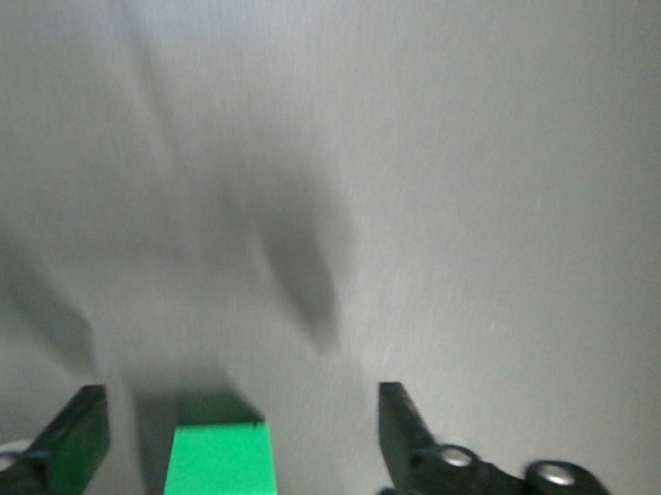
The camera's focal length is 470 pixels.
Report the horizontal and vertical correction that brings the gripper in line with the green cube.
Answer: left by 0.7 cm, down by 1.3 cm
